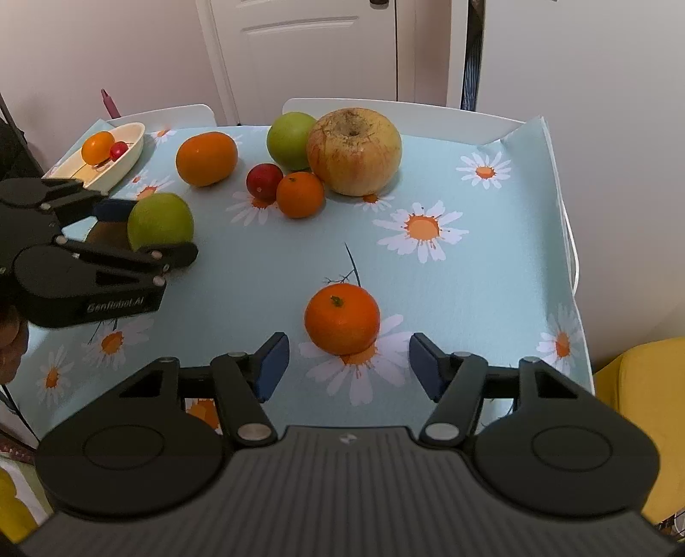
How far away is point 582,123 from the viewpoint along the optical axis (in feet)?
0.929

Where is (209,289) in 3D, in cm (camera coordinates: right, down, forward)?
(-9.4, 1.8, 20.6)

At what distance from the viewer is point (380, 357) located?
167 millimetres

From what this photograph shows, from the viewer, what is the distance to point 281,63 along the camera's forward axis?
1.096 metres

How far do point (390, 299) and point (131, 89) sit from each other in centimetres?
117.8

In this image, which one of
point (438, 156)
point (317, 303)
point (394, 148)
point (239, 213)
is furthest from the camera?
point (438, 156)

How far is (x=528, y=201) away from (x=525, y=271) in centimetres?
6.4

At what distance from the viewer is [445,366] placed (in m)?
0.097

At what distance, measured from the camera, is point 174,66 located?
0.956 metres

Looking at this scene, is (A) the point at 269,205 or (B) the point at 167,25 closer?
(A) the point at 269,205

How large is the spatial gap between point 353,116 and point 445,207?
0.327 ft

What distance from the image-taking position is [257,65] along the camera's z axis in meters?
1.124

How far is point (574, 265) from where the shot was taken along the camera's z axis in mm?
148

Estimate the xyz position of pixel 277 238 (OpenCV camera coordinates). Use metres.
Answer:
(-0.051, -0.018, 0.232)

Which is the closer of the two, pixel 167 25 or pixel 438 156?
pixel 438 156

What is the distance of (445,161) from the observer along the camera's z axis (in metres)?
0.280

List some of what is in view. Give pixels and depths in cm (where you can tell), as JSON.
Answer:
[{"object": "yellow seat", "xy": [642, 420]}, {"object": "small mandarin", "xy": [341, 318], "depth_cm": 15.5}]

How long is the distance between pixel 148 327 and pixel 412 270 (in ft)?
0.608
